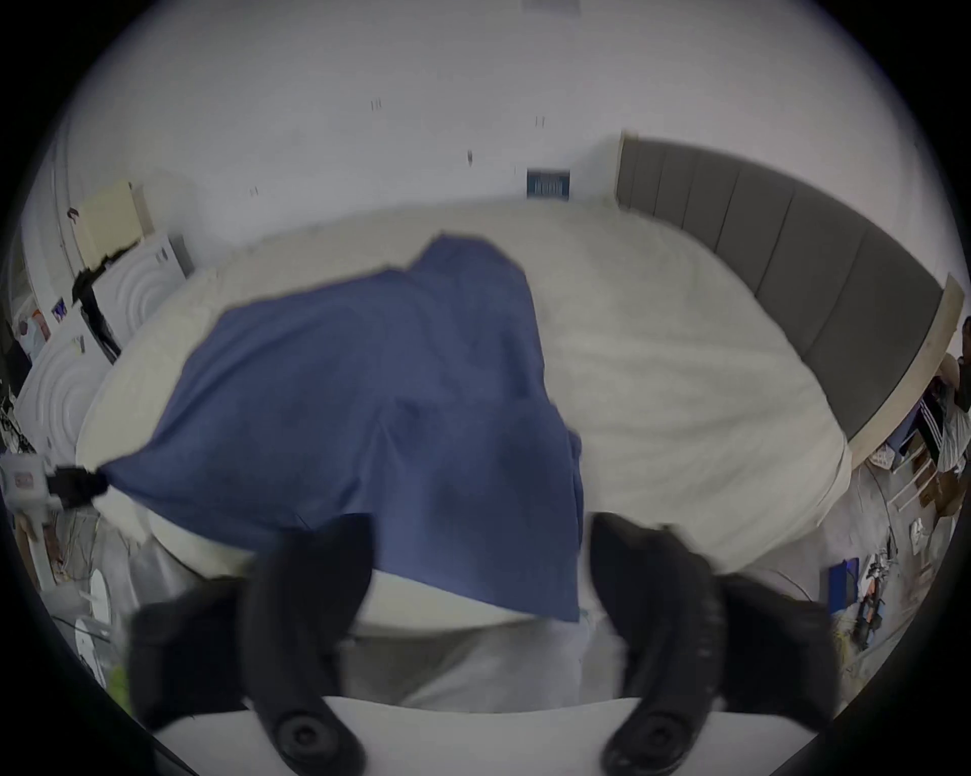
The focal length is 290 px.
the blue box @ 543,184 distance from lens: 38in
